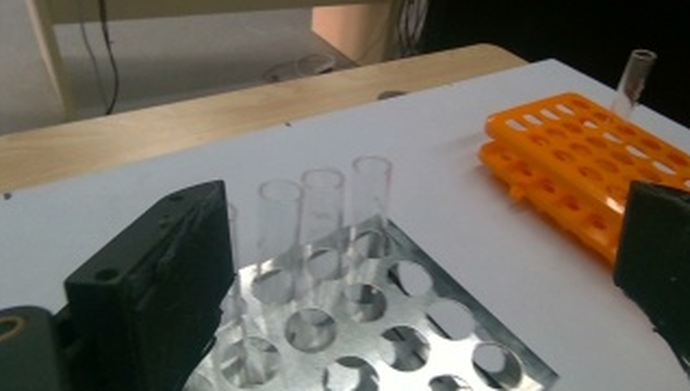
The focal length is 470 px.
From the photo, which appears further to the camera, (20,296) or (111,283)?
(20,296)

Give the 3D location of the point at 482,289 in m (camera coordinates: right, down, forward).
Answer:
(0.086, 0.059, 0.288)

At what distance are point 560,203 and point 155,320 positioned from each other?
1.046 ft

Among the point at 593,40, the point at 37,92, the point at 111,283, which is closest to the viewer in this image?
the point at 111,283

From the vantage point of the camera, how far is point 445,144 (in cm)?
41.2

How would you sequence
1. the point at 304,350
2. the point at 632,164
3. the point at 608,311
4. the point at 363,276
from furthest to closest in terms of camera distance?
the point at 632,164
the point at 608,311
the point at 363,276
the point at 304,350

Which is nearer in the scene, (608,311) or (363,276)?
(363,276)

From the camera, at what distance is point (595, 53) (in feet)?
3.796

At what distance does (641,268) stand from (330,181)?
0.341 ft

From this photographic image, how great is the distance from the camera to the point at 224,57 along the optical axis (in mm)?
2011

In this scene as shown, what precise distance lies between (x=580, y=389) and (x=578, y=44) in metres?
1.181

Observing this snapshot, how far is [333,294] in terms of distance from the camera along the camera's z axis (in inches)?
7.07

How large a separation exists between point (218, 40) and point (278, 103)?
72.10 inches

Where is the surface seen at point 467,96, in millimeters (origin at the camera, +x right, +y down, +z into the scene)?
(130, -104, 489)

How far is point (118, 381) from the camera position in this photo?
6.8 cm

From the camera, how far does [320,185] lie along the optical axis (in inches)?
6.54

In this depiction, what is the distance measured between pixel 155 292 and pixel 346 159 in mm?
313

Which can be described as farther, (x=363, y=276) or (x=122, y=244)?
(x=363, y=276)

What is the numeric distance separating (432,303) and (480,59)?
0.515 meters

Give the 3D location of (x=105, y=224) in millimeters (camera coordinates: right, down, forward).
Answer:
(-145, 18, 295)

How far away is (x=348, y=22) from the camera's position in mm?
2049

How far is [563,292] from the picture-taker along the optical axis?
292mm

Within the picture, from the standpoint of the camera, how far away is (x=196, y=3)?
148.1 centimetres
